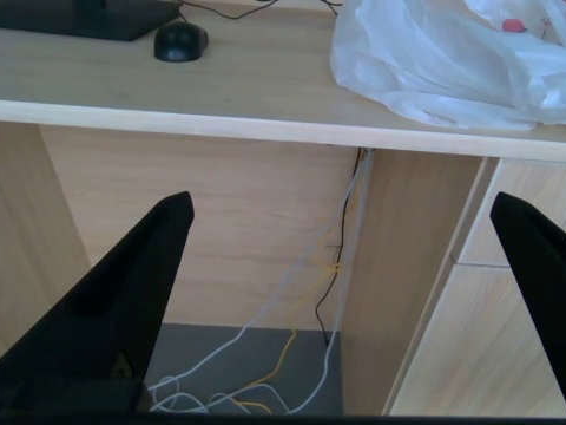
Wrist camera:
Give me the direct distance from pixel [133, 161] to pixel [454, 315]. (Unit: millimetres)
Around 742 mm.

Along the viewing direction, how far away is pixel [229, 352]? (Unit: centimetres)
Its depth is about 116.5 cm.

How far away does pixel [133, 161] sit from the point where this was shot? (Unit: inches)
Approximately 35.4 in.

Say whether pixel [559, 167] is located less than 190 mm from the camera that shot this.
No.

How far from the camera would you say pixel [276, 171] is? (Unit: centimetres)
88.9 cm or so.

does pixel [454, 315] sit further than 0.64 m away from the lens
No.

